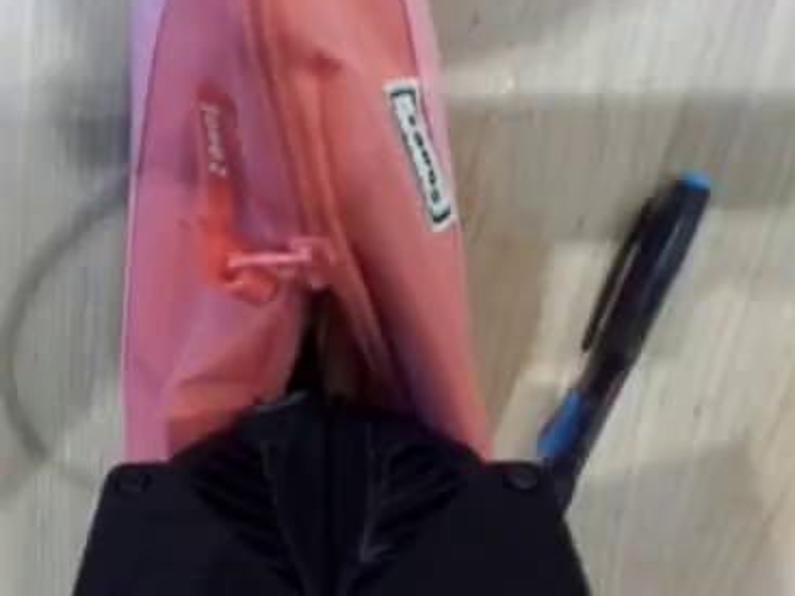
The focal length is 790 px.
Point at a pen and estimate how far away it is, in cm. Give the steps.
Pixel: (655, 245)
Opposite edges: (593, 321), (642, 344)
Apparent span = sqrt((642 - 593)^2 + (344 - 321)^2) = 54 px
True span: about 1.5 cm
Distance from the camera = focal length * true span / apparent span = 790 * 1.5 / 54 = 21.9 cm
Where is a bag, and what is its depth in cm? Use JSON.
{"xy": [295, 235], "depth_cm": 17.3}
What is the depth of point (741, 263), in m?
0.228
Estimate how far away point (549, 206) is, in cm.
22.9
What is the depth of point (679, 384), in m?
0.241
